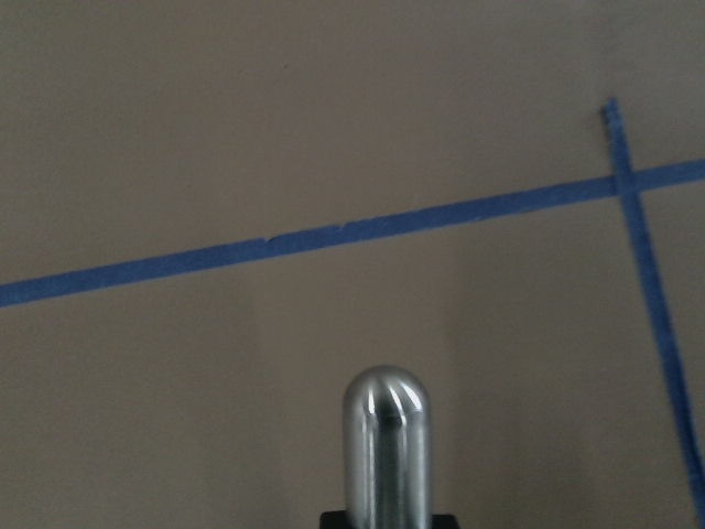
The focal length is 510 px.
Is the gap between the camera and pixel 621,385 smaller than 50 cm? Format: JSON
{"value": true}
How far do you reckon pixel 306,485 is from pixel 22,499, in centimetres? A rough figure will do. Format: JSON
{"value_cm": 12}
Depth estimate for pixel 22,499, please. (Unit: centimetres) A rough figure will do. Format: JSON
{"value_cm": 22}
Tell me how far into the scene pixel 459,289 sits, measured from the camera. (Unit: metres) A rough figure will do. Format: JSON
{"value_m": 0.23}
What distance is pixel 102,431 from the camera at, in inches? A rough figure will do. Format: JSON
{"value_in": 9}
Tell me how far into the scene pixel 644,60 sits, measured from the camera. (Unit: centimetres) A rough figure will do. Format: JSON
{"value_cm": 24}
